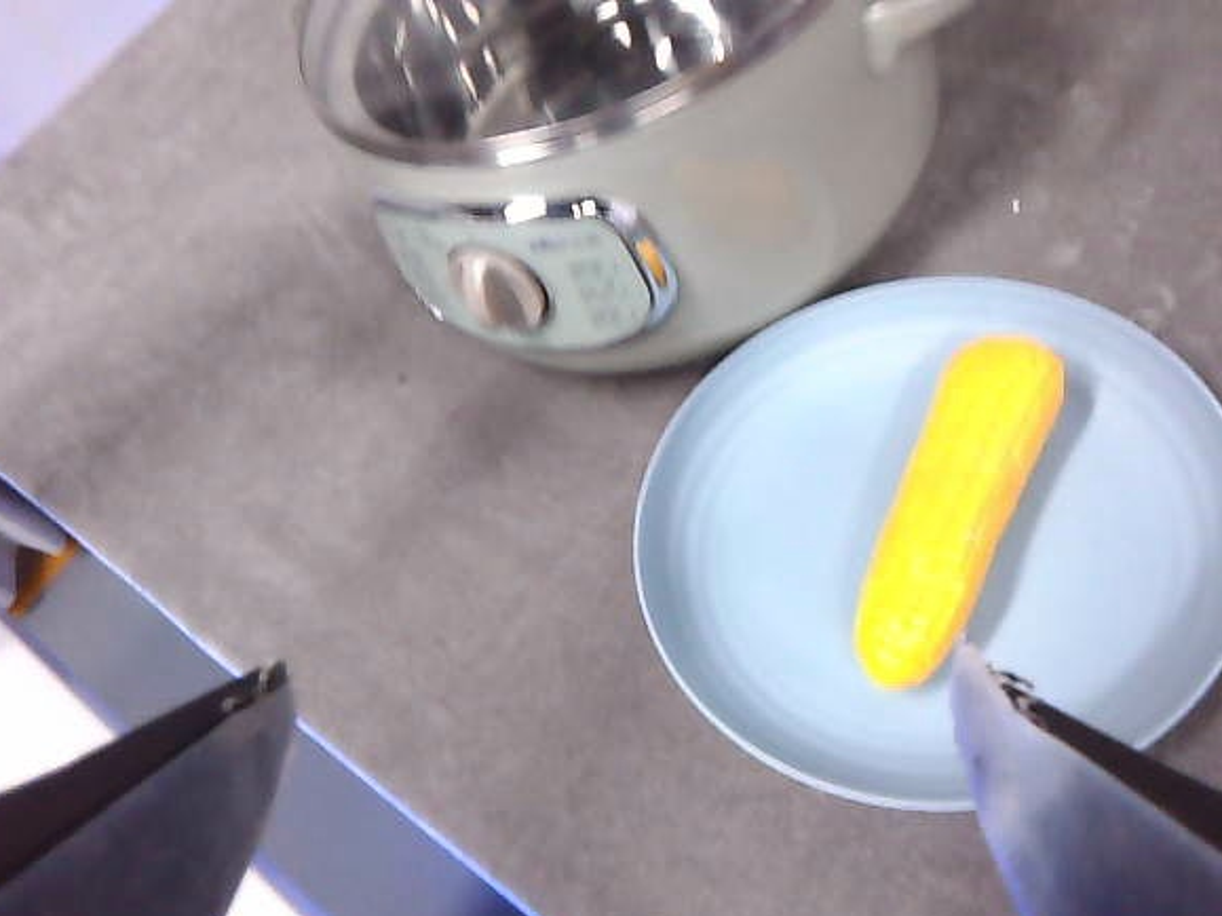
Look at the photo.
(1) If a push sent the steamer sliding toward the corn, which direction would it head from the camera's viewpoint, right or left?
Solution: right
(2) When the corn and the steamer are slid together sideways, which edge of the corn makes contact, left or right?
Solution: left
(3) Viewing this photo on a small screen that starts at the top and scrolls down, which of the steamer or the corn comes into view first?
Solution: the steamer
